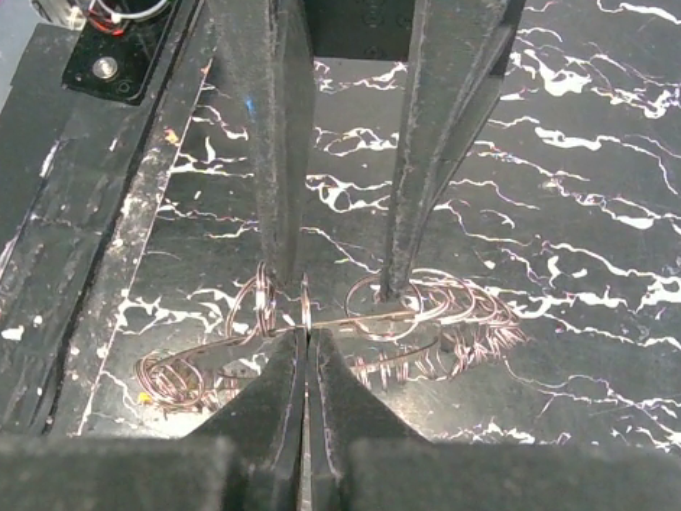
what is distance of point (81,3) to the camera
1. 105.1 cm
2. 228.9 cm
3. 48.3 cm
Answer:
3
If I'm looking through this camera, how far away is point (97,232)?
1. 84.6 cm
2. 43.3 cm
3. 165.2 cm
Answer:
2
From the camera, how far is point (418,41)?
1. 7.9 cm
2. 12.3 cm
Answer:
2
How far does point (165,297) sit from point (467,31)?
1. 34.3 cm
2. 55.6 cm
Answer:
1
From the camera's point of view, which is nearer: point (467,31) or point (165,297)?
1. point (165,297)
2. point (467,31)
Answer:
2
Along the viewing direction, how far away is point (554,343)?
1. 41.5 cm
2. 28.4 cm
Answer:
1
